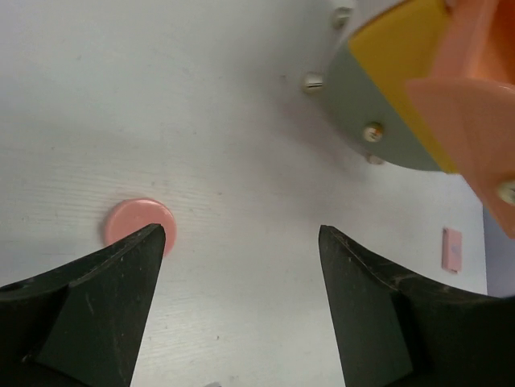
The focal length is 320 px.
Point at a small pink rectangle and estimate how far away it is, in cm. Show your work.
Location: (451, 254)
Opposite edges: (451, 229), (451, 272)
Size in pixels = 272 - 229 = 43 px
True size ≈ 7.9 cm
Distance = focal length × true size / size in pixels = 320 × 7.9 / 43 = 58.8 cm
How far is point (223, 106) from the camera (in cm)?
32.0
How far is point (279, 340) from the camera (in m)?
0.34
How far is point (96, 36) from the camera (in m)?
0.25
